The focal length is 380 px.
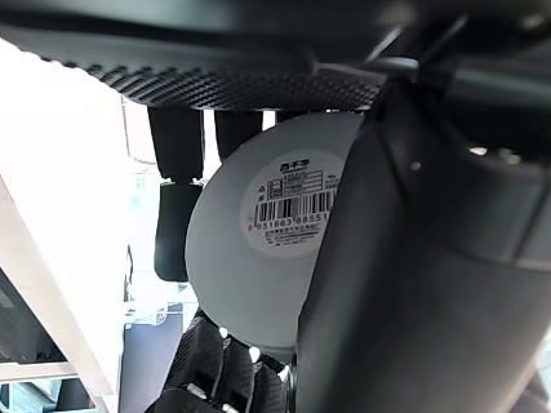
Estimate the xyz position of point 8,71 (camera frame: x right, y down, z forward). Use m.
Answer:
(-0.191, -0.096, 0.275)

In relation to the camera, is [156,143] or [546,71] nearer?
[546,71]

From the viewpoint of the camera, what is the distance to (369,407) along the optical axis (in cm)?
5.7

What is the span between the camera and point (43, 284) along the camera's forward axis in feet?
1.268

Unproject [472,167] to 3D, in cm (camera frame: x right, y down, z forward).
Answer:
(2.1, -0.4, 4.2)

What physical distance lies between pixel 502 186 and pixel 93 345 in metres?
0.651

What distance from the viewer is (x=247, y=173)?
107 millimetres

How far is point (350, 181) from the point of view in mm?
57

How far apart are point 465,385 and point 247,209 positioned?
2.57 inches

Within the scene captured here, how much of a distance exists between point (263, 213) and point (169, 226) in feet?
0.180

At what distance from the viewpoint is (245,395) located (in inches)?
6.47

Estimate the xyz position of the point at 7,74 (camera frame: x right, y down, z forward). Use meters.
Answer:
(-0.192, -0.094, 0.275)

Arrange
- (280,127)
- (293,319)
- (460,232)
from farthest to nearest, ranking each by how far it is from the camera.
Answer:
(280,127)
(293,319)
(460,232)

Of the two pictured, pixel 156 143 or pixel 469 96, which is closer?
pixel 469 96

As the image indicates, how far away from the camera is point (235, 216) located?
10.4 centimetres

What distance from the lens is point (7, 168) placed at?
0.272 meters

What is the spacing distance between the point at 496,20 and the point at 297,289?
6.3 centimetres

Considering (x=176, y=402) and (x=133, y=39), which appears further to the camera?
(x=176, y=402)

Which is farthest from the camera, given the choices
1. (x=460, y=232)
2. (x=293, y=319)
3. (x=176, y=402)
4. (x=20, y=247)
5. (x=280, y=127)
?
(x=20, y=247)

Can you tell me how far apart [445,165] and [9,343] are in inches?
29.16

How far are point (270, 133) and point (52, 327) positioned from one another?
18.92 inches

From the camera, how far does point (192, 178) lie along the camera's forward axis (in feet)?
0.484

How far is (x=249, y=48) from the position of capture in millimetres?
49
